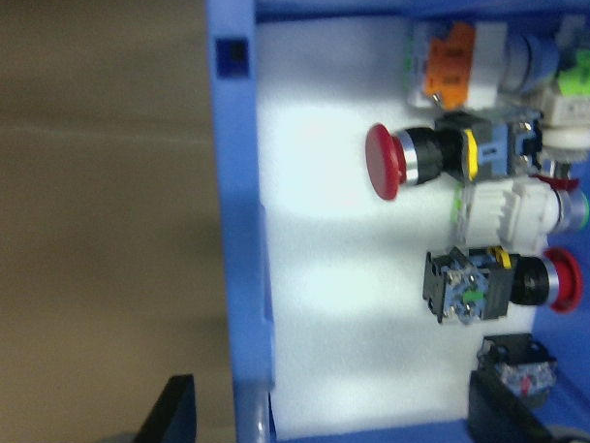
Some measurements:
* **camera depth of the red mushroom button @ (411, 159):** 23cm
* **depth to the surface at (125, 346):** 30cm
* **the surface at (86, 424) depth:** 32cm
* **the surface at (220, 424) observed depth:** 33cm
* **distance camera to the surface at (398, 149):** 23cm
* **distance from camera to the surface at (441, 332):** 32cm
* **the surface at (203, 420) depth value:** 33cm
